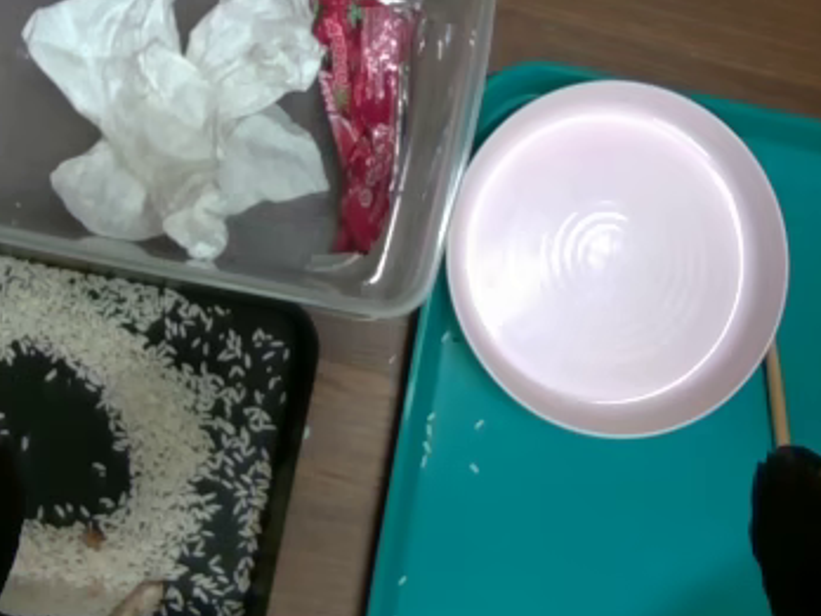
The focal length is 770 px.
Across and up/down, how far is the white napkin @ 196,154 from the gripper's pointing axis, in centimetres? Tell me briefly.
Move 9.1 centimetres to the left and 6.5 centimetres down.
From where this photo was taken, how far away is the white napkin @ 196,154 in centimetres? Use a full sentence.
The estimated depth of the white napkin @ 196,154 from the camera is 36.1 centimetres.
